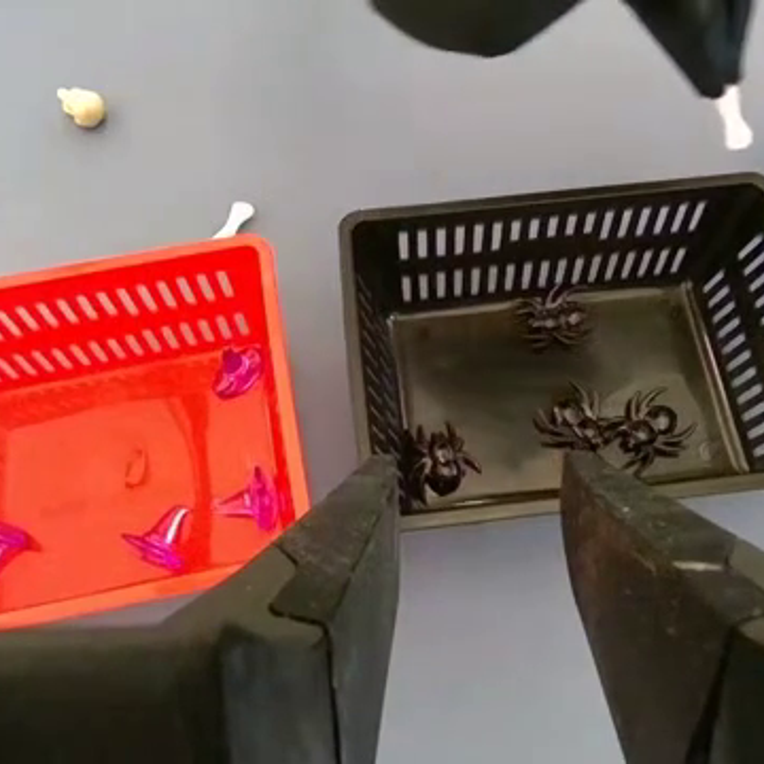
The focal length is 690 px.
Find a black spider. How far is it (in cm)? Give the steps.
Pixel: (552, 317)
Opposite edges: (525, 332), (584, 307)
Apparent size = √((584 − 525)² + (332 − 307)²) = 64 px
Real size ≈ 2.7 cm
Distance from the camera = focal length × real size / apparent size = 690 × 2.7 / 64 = 29.1 cm
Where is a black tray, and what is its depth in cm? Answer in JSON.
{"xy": [675, 255], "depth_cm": 27.1}
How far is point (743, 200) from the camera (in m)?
0.248
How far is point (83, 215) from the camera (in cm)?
30.6
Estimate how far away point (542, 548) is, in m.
0.249
